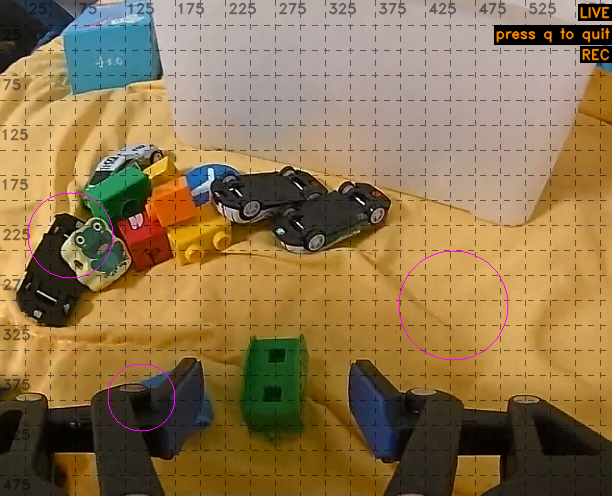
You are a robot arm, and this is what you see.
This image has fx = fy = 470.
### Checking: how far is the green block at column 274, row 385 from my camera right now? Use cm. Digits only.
16.3

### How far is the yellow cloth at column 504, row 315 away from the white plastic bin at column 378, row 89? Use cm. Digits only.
12.7

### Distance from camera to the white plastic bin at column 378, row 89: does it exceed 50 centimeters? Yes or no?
no

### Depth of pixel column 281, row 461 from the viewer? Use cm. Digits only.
15.8

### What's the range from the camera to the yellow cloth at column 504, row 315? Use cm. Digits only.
20.5

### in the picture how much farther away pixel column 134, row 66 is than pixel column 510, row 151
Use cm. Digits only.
13.2

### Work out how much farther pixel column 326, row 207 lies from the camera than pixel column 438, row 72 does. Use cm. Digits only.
3.5

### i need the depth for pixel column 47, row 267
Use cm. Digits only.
20.1

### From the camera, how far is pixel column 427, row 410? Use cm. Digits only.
9.1

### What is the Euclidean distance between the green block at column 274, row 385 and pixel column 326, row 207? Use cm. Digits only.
11.0

